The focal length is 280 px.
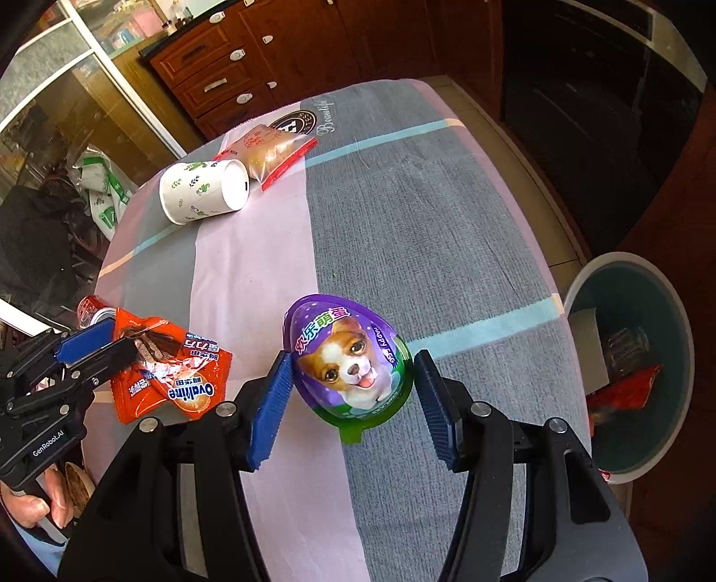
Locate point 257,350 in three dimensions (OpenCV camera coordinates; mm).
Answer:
(-71, 46, 192)

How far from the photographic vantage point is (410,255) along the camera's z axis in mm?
191

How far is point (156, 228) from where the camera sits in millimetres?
309

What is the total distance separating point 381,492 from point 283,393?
98 millimetres

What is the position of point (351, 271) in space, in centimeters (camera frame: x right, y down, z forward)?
(-0.2, -1.2, 19.8)

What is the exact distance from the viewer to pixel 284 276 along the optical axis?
212mm

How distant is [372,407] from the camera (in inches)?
4.00

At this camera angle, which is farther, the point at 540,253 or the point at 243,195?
the point at 243,195

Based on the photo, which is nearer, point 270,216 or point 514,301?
point 514,301

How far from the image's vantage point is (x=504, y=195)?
187 millimetres

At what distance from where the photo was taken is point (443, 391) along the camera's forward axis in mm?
86

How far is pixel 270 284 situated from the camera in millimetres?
213

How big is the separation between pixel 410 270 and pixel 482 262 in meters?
0.05

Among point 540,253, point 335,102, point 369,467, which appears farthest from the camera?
point 335,102

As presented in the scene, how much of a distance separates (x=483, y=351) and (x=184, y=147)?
1.40 meters

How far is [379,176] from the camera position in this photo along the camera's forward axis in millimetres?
223

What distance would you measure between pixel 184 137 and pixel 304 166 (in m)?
1.21
